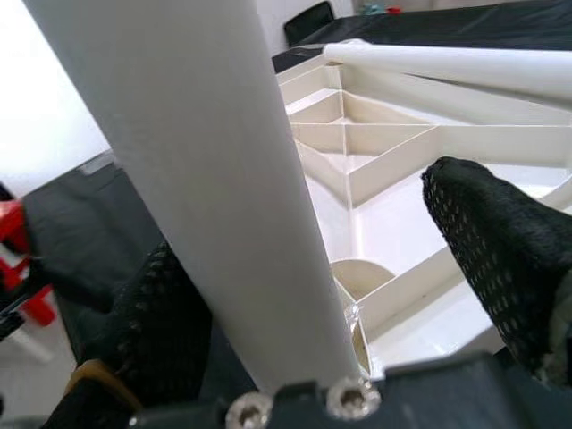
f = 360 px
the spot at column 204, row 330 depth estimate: 78 millimetres.
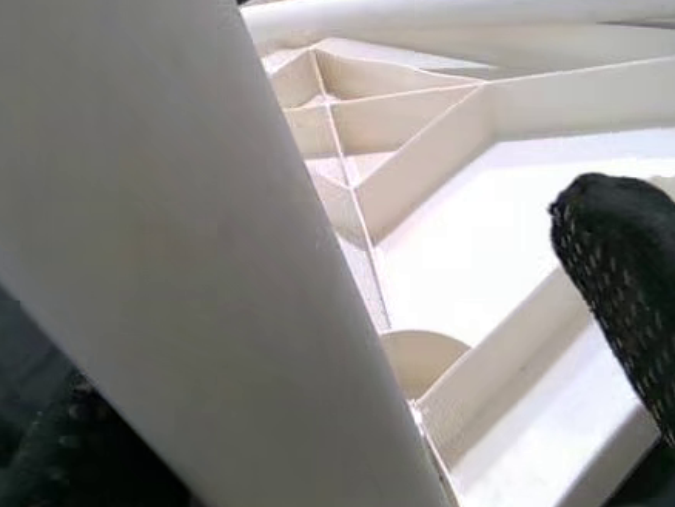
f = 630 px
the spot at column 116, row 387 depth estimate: 64 millimetres.
